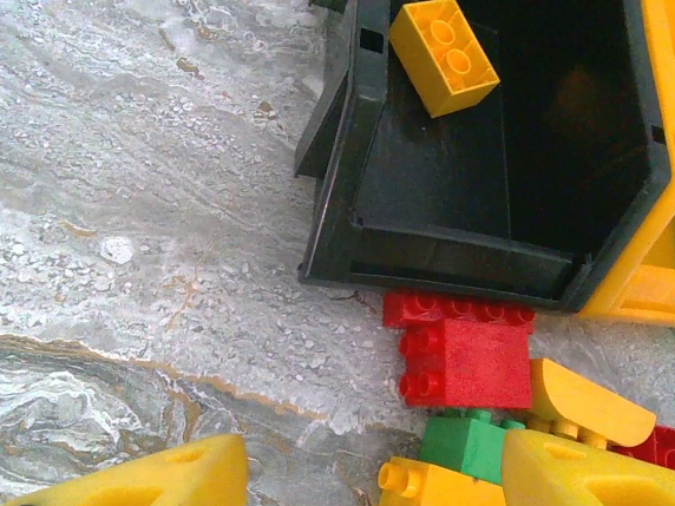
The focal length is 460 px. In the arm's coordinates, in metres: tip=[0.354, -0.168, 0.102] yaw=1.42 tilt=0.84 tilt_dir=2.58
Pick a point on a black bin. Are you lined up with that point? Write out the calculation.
Black bin: at (453, 189)
Spot straight below the gripper: (278, 444)
Gap right in the picture ≈ 0.076 m
Gap up in the picture ≈ 0.116 m
Picture right, in the arm's axes = (cos(yaw), sin(yaw)) = (cos(1.42), sin(1.42)) = (0.150, 0.989)
Picture up, in the arm's axes = (-sin(yaw), cos(yaw)) = (-0.989, 0.150)
Move = gap right · picture right + gap up · picture up = 0.076 · (0.150, 0.989) + 0.116 · (-0.989, 0.150) = (-0.103, 0.093) m
New position = tip + move = (0.354, -0.168) + (-0.103, 0.093) = (0.251, -0.075) m
Length of the move = √((-0.103)² + 0.093²) = 0.139 m
Lined up (within 0.02 m)? 0.139 ≥ 0.02, so no
